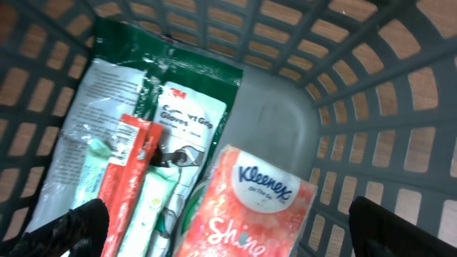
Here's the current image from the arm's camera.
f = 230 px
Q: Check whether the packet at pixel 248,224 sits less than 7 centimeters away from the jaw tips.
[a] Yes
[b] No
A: a
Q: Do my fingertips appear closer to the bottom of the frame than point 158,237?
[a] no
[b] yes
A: a
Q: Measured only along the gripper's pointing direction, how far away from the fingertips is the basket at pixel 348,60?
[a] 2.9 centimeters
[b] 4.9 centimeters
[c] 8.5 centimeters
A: c
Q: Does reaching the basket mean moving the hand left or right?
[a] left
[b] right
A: b
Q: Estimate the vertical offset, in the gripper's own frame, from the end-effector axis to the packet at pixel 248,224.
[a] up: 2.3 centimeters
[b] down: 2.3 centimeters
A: b
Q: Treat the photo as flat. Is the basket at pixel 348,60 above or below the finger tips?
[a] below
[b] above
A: b
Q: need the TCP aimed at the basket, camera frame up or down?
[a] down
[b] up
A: b
